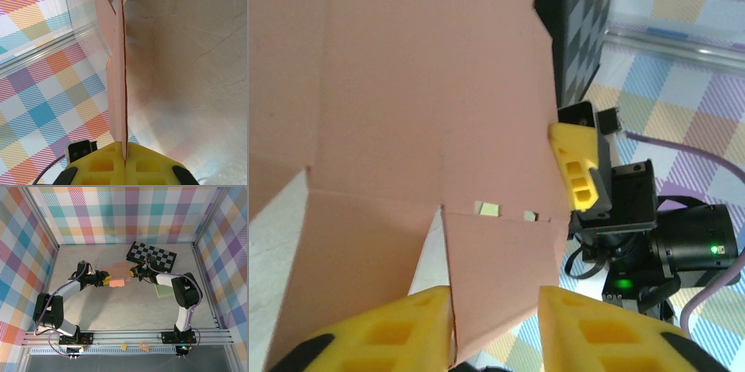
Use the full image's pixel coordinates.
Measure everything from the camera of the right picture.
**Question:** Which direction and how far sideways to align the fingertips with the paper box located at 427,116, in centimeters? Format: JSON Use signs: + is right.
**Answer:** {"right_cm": -2.2}

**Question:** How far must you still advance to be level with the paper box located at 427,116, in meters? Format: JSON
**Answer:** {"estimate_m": 0.033}

